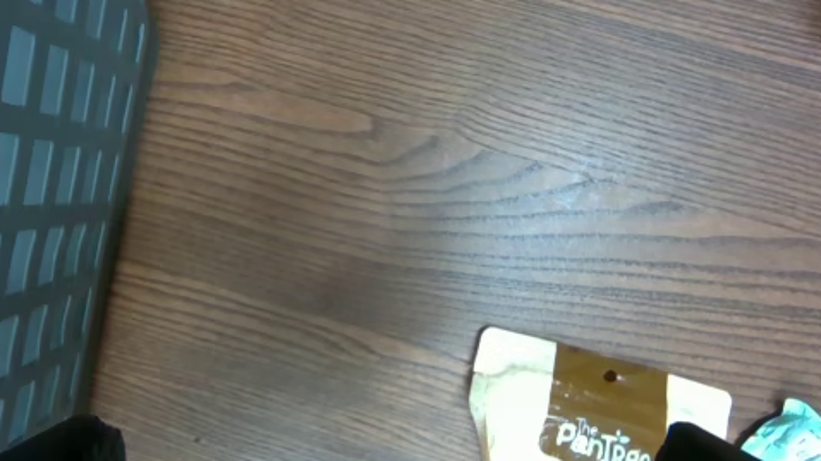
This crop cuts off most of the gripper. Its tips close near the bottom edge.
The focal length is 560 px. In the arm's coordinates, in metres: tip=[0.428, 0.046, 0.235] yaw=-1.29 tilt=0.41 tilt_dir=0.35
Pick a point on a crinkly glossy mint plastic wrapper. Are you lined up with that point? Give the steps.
Crinkly glossy mint plastic wrapper: at (797, 444)
Where the gripper would land: (392, 287)
Gap right in the image ≈ 0.237 m
Gap up in the image ≈ -0.087 m
Image right, in the arm's axes = (cos(yaw), sin(yaw)) = (cos(-1.29), sin(-1.29)) = (0.277, -0.961)
Image up, in the arm's axes = (-sin(yaw), cos(yaw)) = (0.961, 0.277)
Move = gap right · image right + gap up · image up = 0.237 · (0.277, -0.961) + (-0.087) · (0.961, 0.277) = (-0.018, -0.252) m
New position = tip + move = (0.428, 0.046) + (-0.018, -0.252) = (0.410, -0.206) m
Distance to move = √((-0.018)² + (-0.252)²) = 0.253 m
Lined up (within 0.02 m)? 0.253 ≥ 0.02, so no
